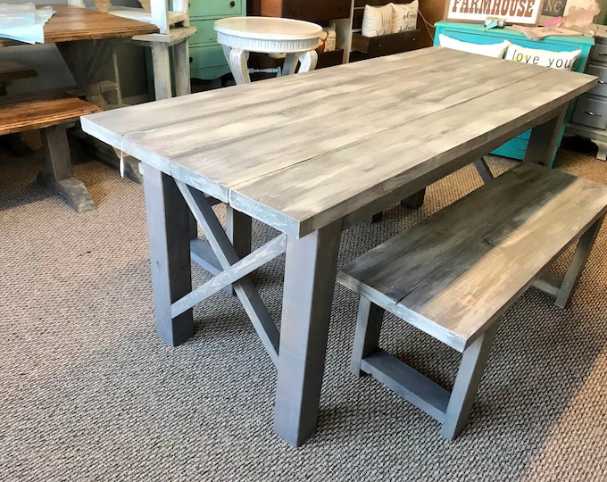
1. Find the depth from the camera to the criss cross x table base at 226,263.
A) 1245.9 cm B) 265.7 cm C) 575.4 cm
B
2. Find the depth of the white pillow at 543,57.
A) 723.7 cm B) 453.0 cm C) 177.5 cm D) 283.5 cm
B
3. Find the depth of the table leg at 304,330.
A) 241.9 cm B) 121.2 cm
A
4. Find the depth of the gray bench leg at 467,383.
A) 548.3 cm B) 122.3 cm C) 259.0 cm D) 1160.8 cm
C
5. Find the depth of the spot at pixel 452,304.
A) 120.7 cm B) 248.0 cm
B
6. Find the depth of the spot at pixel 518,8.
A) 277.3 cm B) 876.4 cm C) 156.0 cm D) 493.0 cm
D
